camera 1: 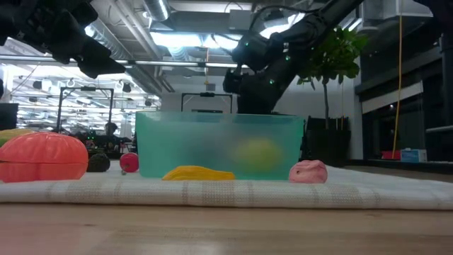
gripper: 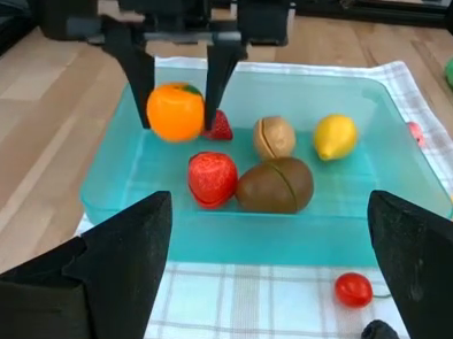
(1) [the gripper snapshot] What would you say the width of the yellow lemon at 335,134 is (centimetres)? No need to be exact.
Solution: 4
